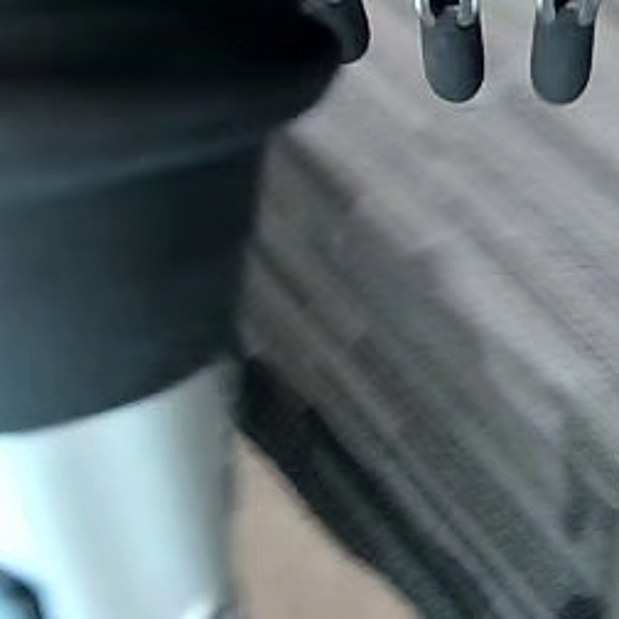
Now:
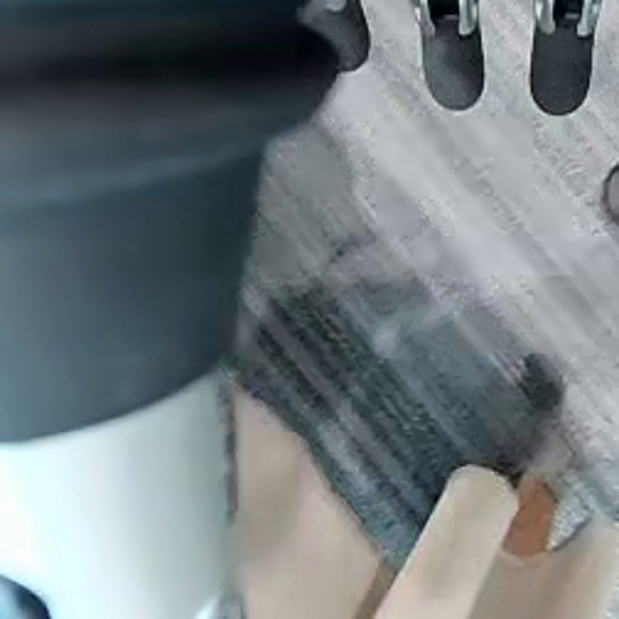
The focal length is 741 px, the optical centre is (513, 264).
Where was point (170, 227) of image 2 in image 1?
on the gripper
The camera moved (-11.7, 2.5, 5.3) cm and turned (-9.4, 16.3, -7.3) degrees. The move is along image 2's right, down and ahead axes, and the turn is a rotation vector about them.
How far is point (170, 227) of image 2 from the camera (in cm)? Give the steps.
In image 1: it moves with the camera, so can't triangulate
Depth ≈ 5.7 cm
